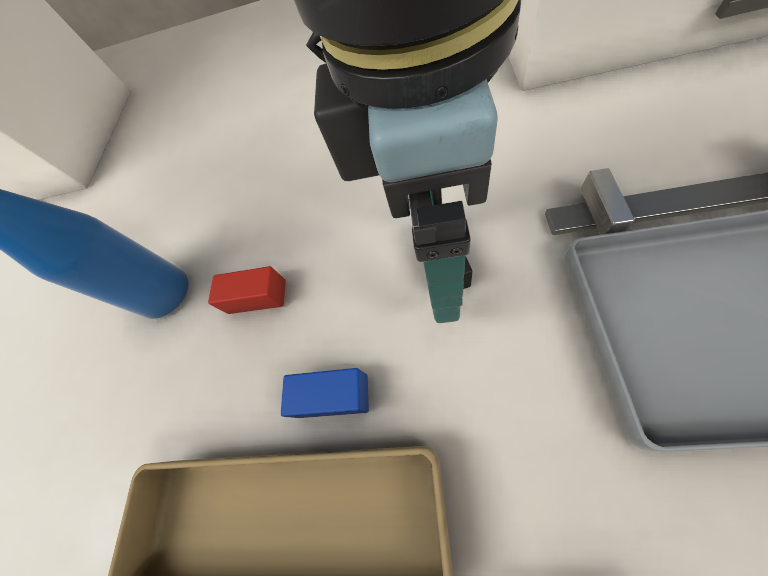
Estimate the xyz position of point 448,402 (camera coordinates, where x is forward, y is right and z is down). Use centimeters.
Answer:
(23.6, 4.9, 8.6)

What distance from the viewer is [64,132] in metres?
0.43

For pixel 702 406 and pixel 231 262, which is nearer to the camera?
pixel 702 406

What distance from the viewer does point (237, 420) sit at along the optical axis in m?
0.26

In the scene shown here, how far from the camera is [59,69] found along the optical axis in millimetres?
431

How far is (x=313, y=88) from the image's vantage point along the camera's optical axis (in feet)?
1.43

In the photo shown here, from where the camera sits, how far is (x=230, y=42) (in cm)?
54.2

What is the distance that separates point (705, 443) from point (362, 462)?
0.21 metres

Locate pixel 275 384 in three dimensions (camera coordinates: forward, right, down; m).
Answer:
(0.270, -0.093, 0.083)

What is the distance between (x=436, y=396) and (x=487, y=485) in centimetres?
6.5

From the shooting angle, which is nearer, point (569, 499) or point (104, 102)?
point (569, 499)

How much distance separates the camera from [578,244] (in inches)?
9.84

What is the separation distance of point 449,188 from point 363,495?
27.8 cm

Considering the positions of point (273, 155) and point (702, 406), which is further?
point (273, 155)

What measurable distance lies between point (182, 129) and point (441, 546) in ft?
1.89

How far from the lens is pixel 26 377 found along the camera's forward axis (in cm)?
32.7

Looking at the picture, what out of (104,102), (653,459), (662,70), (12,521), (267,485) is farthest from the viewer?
(104,102)

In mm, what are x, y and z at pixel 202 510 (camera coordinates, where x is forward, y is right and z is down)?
(236, -137, 168)

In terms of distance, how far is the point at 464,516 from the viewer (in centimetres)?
20.6

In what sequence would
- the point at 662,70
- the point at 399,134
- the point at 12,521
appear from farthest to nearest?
the point at 662,70, the point at 12,521, the point at 399,134

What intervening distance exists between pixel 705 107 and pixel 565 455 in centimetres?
35.0

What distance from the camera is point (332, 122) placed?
116mm

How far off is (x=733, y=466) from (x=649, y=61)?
383 mm
